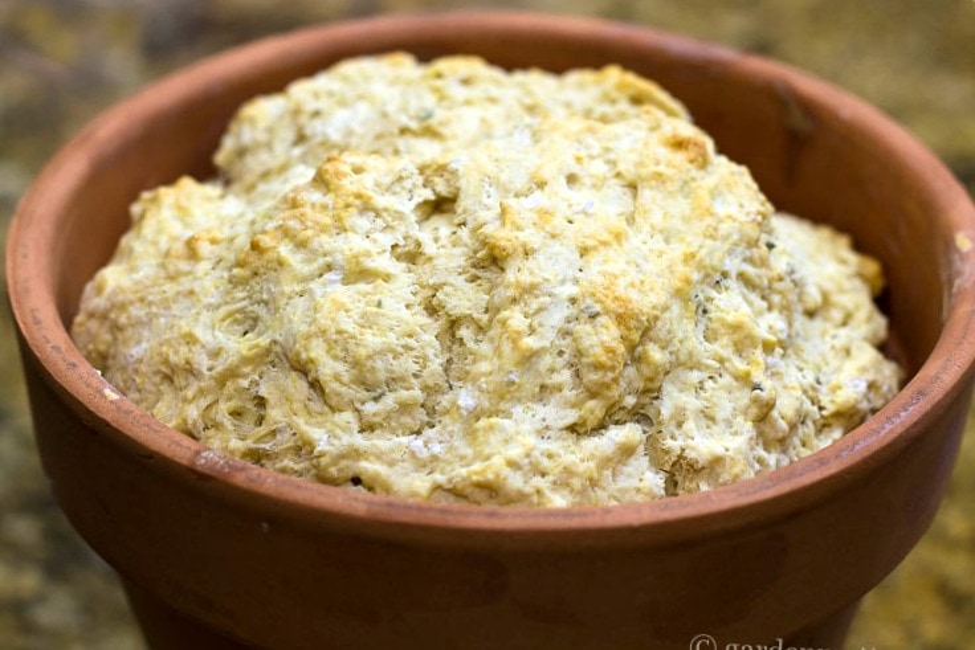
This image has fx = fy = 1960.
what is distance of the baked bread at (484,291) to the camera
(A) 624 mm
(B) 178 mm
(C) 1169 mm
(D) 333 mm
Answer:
(D) 333 mm
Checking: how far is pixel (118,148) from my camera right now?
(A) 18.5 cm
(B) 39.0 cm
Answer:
(B) 39.0 cm
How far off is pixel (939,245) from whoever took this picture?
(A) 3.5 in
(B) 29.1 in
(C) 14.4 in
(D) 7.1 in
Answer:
(C) 14.4 in
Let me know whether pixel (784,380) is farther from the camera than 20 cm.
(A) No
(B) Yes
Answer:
(B) Yes
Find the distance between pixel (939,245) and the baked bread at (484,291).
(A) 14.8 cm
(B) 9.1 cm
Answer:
(B) 9.1 cm
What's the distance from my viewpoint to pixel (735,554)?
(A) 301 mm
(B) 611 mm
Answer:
(A) 301 mm
